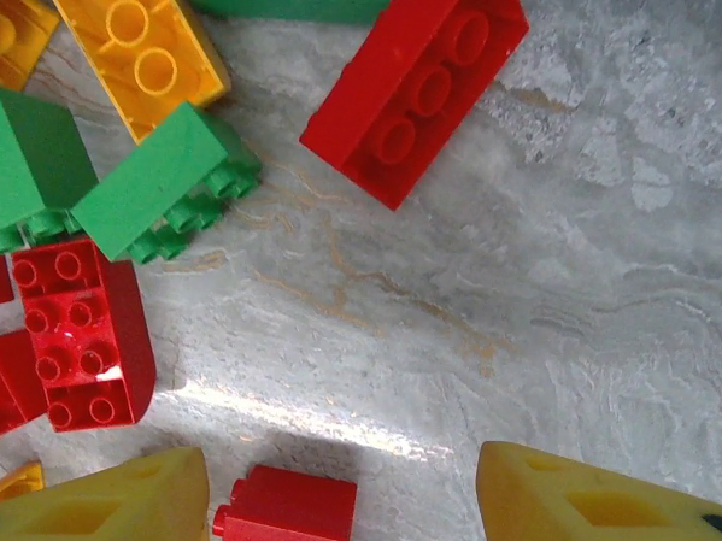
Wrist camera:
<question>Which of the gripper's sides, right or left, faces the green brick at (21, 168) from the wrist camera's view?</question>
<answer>Left.</answer>
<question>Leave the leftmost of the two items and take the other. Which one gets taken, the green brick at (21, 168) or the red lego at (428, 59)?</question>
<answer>The red lego.</answer>
